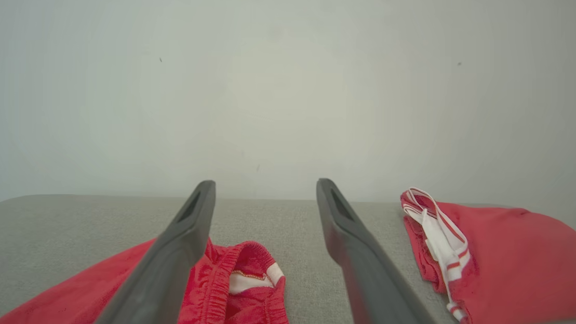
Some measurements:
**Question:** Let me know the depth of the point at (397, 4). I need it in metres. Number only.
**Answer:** 0.458

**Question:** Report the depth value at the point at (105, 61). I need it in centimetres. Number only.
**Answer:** 54.9

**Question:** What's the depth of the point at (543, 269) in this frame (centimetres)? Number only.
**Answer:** 23.5

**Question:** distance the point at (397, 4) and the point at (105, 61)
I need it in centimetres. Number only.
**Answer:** 59.8

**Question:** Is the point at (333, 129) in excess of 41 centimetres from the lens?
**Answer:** Yes

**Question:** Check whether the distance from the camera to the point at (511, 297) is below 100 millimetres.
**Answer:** No

